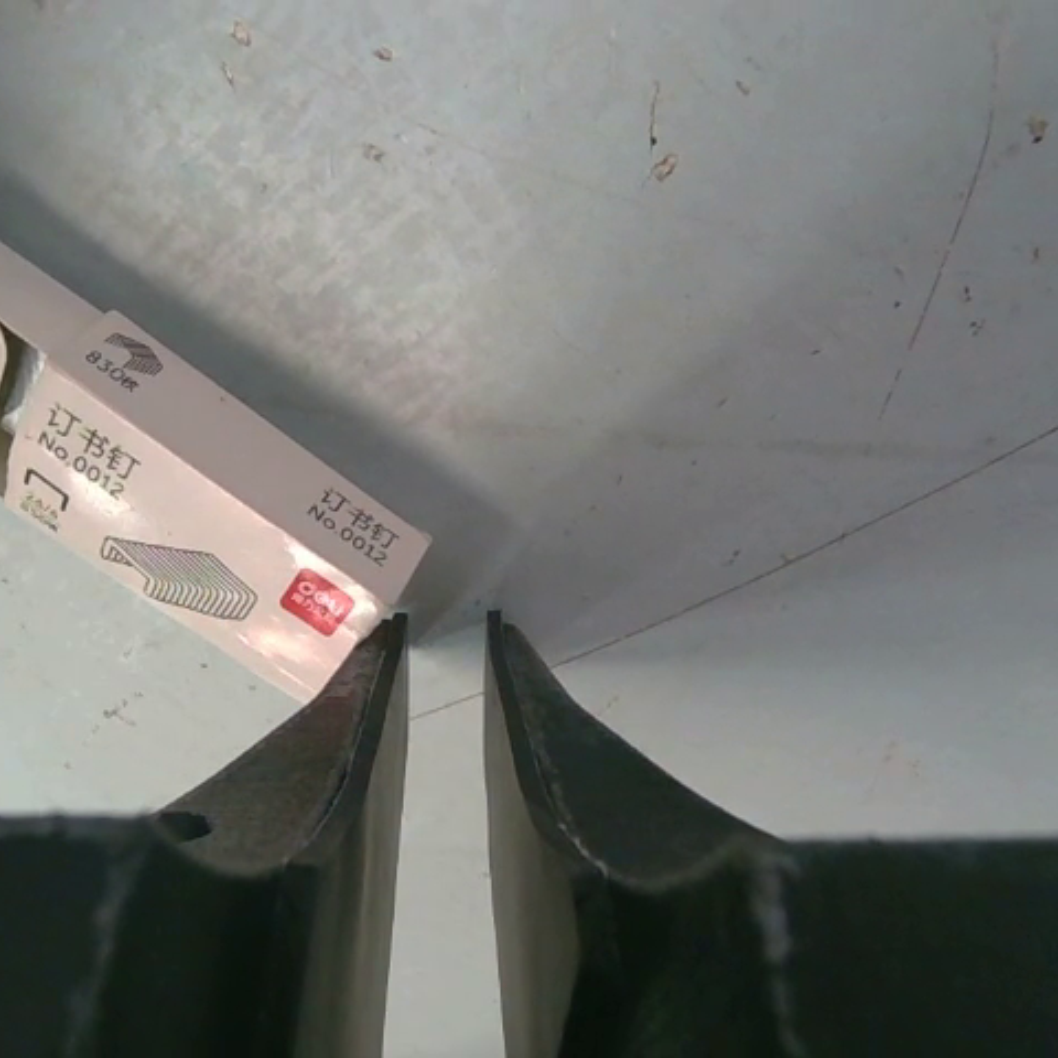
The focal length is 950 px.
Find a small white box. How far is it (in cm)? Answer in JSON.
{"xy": [175, 490], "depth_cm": 12.3}
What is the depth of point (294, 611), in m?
0.129
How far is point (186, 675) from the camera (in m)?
0.171
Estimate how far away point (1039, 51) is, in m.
0.092
